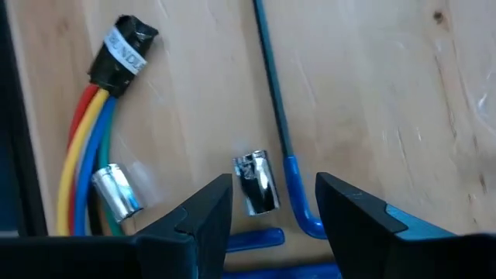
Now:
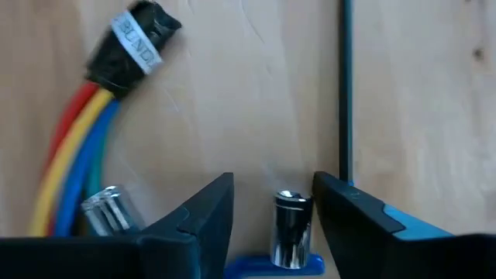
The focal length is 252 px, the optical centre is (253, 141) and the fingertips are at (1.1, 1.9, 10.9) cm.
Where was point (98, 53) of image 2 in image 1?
[94, 62]
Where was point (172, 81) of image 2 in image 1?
[156, 77]
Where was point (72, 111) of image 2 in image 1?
[82, 107]
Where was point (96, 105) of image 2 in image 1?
[98, 102]
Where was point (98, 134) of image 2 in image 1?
[103, 123]
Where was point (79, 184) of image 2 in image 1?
[91, 163]
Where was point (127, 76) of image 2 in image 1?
[119, 77]
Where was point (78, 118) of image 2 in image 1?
[86, 113]
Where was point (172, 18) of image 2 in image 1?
[149, 27]
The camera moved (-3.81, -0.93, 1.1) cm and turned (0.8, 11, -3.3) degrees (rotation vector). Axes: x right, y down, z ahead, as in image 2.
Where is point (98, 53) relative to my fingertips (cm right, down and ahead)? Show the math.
In image 1: (94, 62)
Lens distortion: small
Corrected for the turn = (94, 62) rotated by (-0.8, -11, 3.3) degrees = (23, 42)
Disparity in x = 23 - 98 = -75 px
Pixels from centre = 23 - 253 = -230 px
Depth = (focal length * move right - pixels from centre * move ahead) / disparity = (252 * (-3.81) - (-230) * 1.1) / (-75) = (-960.12 - (-253)) / (-75) = -707.12 / (-75) = 9.4 cm
Right of the camera = (x - centre x) * depth / focal length = (98 - 253) * 9.4 / 252 = -5.8 cm
Down from the camera = (y - centre y) * depth / focal length = (53 - 141) * 9.4 / 252 = -3.3 cm
Offset = (right, down, depth) - fingertips = (-5.8, -3.3, 9.4) - (1.1, 1.9, 10.9) = (-6.9, -5.2, -1.5) cm
Between the fingers? no
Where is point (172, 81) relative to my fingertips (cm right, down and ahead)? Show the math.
In image 1: (156, 77)
Lens distortion: small
Corrected for the turn = (156, 77) rotated by (-0.8, -11, 3.3) degrees = (100, 67)
Disparity in x = 100 - 172 = -72 px
Pixels from centre = 100 - 253 = -153 px
Depth = (focal length * move right - pixels from centre * move ahead) / disparity = (252 * (-3.81) - (-153) * 1.1) / (-72) = (-960.12 - (-168.3)) / (-72) = -791.82 / (-72) = 11.0 cm
Right of the camera = (x - centre x) * depth / focal length = (172 - 253) * 11.0 / 252 = -3.5 cm
Down from the camera = (y - centre y) * depth / focal length = (81 - 141) * 11.0 / 252 = -2.6 cm
Offset = (right, down, depth) - fingertips = (-3.5, -2.6, 11.0) - (1.1, 1.9, 10.9) = (-4.6, -4.5, 0.1) cm
Between the fingers? no
